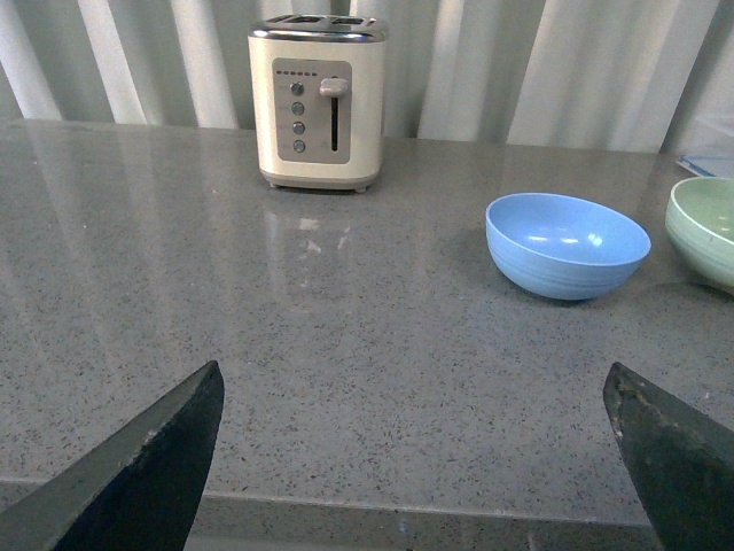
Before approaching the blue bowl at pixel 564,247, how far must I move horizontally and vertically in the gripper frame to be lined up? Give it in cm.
You'd move 18.1 cm right and 12.0 cm down.
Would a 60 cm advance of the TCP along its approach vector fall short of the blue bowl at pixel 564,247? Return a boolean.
false
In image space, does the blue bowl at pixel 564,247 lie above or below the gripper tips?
The blue bowl at pixel 564,247 appears above the gripper tips in the photo.
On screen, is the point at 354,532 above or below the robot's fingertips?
The point at 354,532 appears below the robot's fingertips in the image.
